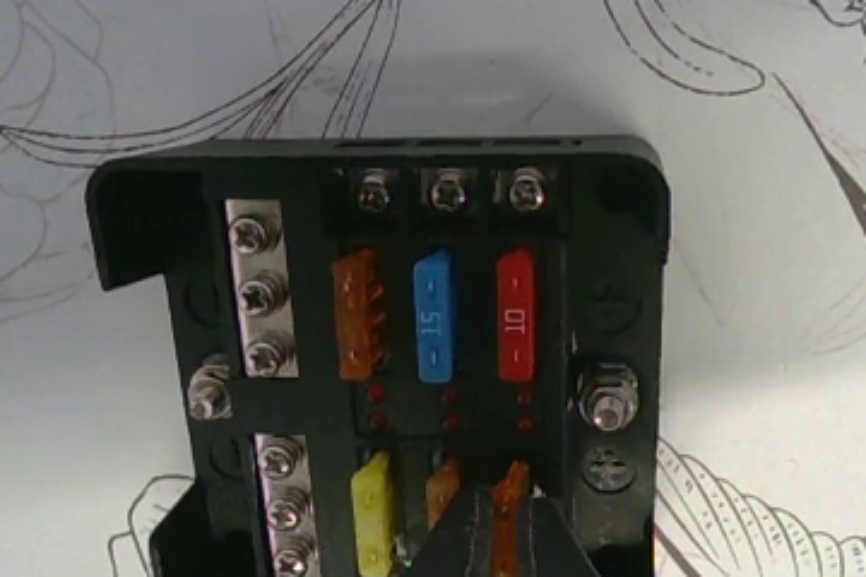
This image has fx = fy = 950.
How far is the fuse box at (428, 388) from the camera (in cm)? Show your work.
True size ≈ 8.0 cm
Opposite edges: (185, 393), (658, 385)
Size in the image = √((658 − 185)² + (393 − 385)²) = 473 px
Depth = focal length × true size / size in the image = 950 × 8.0 / 473 = 16.1 cm
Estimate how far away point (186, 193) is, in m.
0.149
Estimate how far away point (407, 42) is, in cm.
16.1
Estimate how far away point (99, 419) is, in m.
0.195
